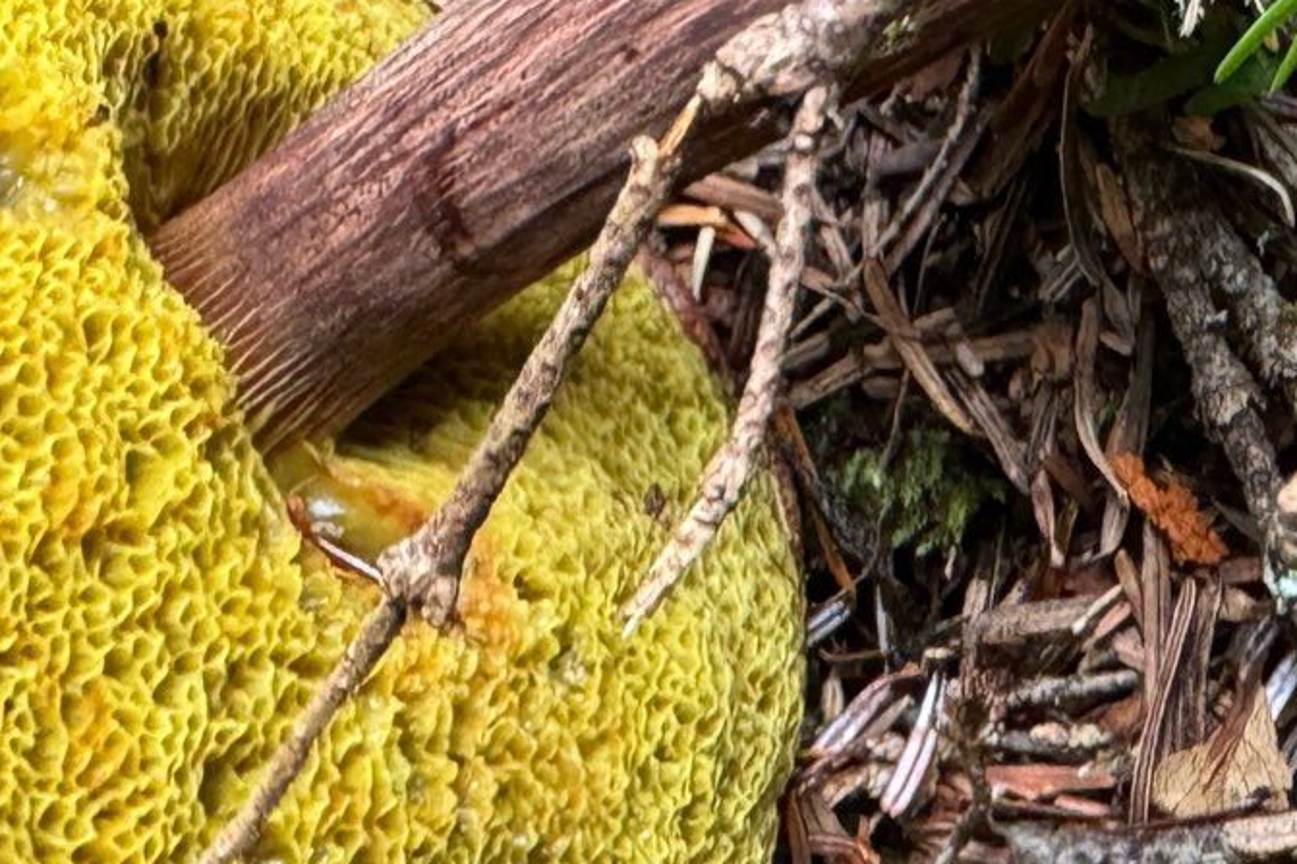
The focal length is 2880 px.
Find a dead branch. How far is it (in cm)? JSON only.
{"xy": [762, 360], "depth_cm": 13.1}
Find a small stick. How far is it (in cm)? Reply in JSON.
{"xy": [422, 546], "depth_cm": 13.4}
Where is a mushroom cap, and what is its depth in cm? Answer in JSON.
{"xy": [47, 573], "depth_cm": 16.1}
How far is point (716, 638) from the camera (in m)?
0.194
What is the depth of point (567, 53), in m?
0.175
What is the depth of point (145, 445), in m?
0.168
